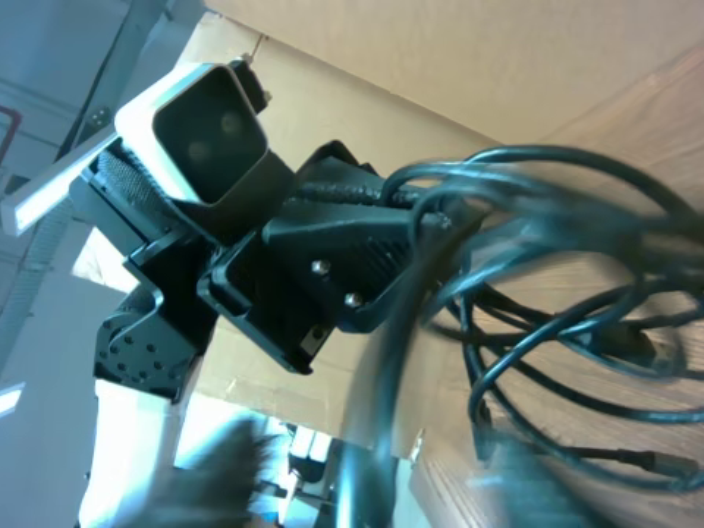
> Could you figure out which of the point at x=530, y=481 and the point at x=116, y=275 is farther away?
The point at x=116, y=275
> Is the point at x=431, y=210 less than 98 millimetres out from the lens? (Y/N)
N
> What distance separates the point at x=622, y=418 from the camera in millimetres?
Around 491 millimetres
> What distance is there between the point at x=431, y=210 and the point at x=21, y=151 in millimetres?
Around 3742 millimetres
